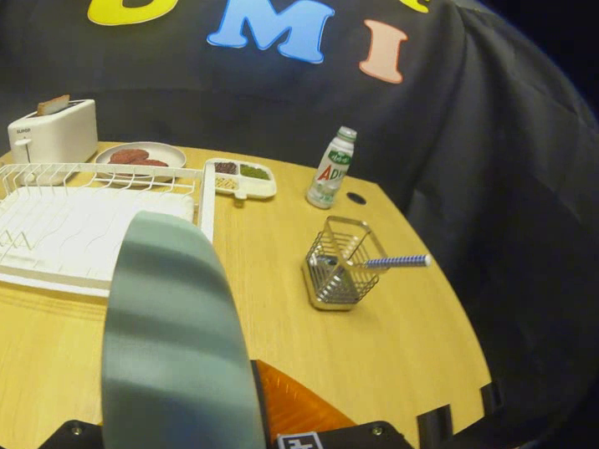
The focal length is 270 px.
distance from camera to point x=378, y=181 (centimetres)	104.4
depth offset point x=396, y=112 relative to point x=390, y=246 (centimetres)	31.7
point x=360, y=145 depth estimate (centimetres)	94.0
